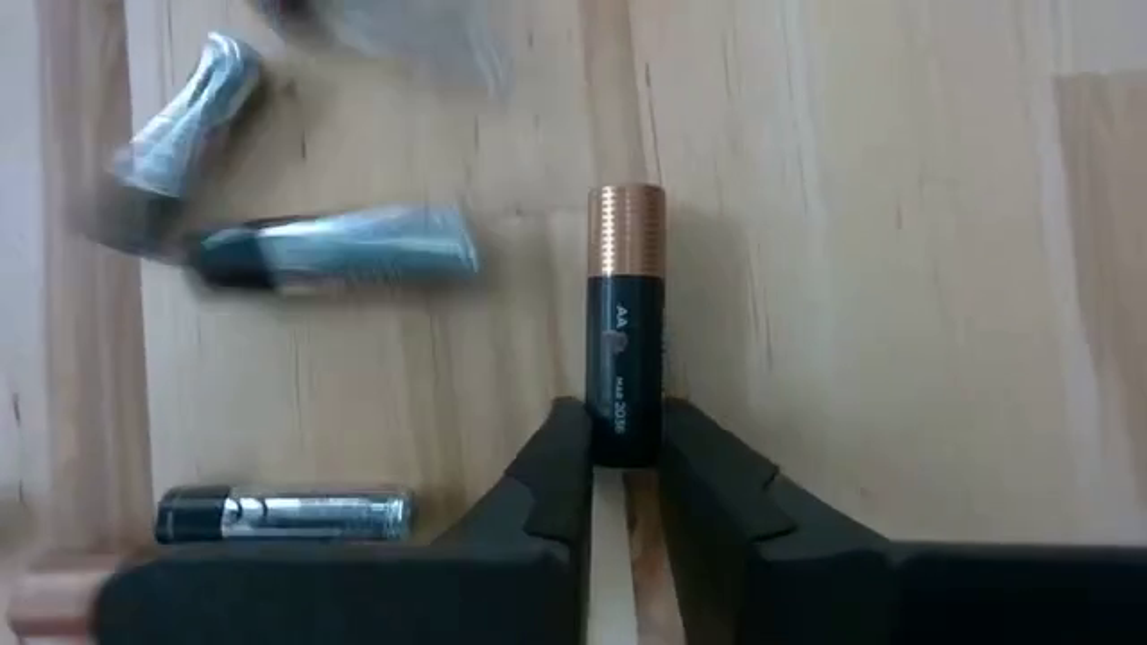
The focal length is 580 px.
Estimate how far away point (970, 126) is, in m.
0.114
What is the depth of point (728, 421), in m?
0.112
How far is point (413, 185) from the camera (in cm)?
11.0
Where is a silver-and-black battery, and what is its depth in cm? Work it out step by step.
Position in the image: (208, 513)
Edge pixels: (158, 515), (414, 511)
Size in the image = sqrt((414 - 158)^2 + (515 - 511)^2) = 256 px
Physical size: about 4.4 cm
Depth = focal length * physical size / size in the image = 580 * 4.4 / 256 = 10.0 cm
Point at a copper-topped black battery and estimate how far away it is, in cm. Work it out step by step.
Position in the image: (628, 206)
Edge pixels: (622, 466), (628, 185)
Size in the image = sqrt((628 - 622)^2 + (466 - 185)^2) = 281 px
Physical size: about 4.6 cm
Depth = focal length * physical size / size in the image = 580 * 4.6 / 281 = 9.5 cm
